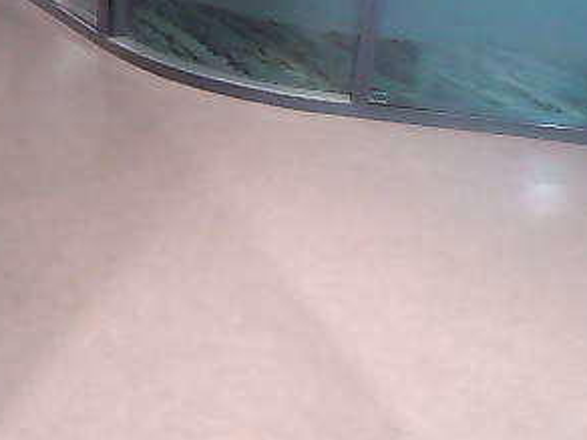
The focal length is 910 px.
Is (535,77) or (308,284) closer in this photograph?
(308,284)

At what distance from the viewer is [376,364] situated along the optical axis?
160.4 cm

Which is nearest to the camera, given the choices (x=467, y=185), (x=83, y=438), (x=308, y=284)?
(x=83, y=438)

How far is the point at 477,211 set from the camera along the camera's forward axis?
219.2cm

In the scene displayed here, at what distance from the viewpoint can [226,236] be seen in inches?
76.62

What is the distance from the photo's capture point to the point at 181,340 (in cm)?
161.3

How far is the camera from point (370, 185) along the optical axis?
2.252 meters

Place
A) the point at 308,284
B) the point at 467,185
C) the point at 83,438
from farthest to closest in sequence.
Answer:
the point at 467,185, the point at 308,284, the point at 83,438

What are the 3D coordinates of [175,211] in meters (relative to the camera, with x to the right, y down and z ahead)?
(-0.258, -0.018, 2.021)

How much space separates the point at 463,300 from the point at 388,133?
847mm

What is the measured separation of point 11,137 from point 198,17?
0.729 meters

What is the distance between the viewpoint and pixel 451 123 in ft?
8.745

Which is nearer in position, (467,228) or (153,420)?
(153,420)

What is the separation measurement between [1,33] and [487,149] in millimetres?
1549

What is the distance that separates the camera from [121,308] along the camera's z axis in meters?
1.682

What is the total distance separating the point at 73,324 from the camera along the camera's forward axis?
162.5 centimetres

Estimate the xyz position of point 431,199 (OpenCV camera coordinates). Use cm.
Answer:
(33.8, -4.9, 221.9)

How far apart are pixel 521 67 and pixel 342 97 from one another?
20.65 inches

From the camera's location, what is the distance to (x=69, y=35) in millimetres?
2967

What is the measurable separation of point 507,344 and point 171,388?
2.088 feet

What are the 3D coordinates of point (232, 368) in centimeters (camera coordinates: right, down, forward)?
(-10.3, 25.2, 155.7)

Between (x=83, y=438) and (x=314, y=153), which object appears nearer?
(x=83, y=438)

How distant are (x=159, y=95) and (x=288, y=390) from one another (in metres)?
1.315
